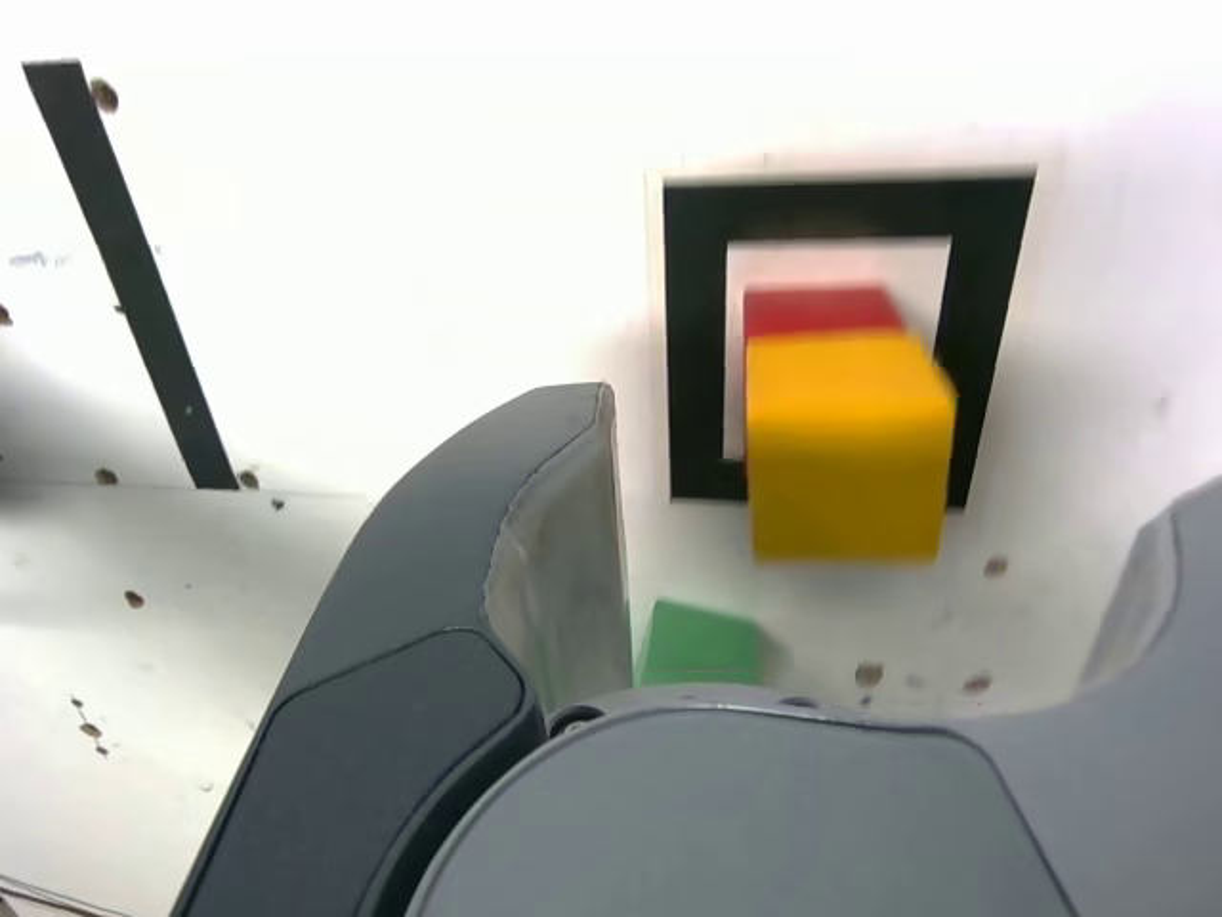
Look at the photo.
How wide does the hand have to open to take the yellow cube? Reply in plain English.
0.041m or so.
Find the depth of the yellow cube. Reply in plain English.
Roughly 0.155m.
